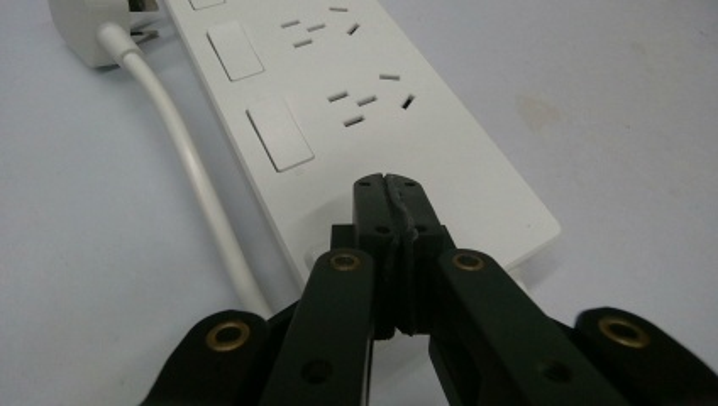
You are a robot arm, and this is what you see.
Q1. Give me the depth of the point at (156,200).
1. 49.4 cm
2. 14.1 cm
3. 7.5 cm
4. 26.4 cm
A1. 2. 14.1 cm

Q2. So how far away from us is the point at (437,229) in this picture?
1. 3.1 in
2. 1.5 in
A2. 1. 3.1 in

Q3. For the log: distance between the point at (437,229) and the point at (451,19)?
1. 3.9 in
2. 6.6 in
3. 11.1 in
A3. 2. 6.6 in

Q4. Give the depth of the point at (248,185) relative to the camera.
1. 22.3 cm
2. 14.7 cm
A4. 2. 14.7 cm

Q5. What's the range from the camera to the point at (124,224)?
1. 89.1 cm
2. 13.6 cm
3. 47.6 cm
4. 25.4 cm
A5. 2. 13.6 cm

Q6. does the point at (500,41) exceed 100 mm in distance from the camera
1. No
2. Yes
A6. 2. Yes

